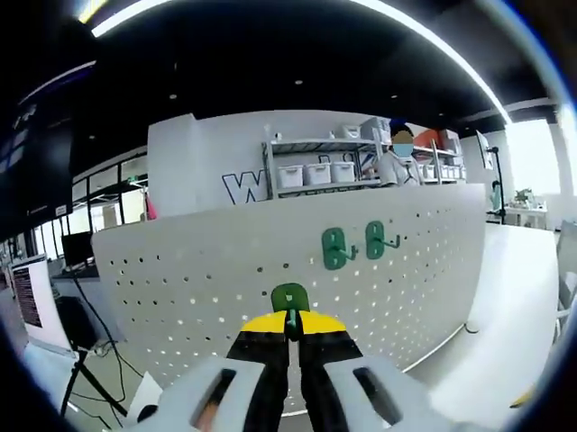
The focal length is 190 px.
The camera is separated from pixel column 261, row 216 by 17 centimetres.
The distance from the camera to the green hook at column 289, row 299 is 12 centimetres.
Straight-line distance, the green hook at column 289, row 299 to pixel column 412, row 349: 33 centimetres.
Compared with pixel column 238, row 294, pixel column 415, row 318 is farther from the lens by 5 centimetres.
